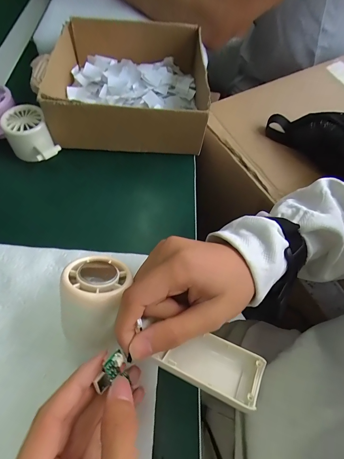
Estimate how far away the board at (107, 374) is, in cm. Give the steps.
Edges: (93, 386), (125, 356)
Real span: about 2.9 cm
Span in the image = sqrt((125 - 93)^2 + (386 - 356)^2) = 44 px
Focal length: about 270 px
Depth = focal length * real span / span in the image = 270 * 2.9 / 44 = 17.8 cm
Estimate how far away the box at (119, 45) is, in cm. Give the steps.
Edges: (39, 88), (209, 88)
Real span: about 24.5 cm
Span in the image = 209 - 39 = 170 px
Depth = focal length * real span / span in the image = 270 * 24.5 / 170 = 38.9 cm
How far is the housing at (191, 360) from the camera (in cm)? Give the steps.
Edges: (59, 286), (265, 365)
Real span: about 16.4 cm
Span in the image = sqrt((265 - 59)^2 + (365 - 286)^2) = 221 px
Depth = focal length * real span / span in the image = 270 * 16.4 / 221 = 20.0 cm
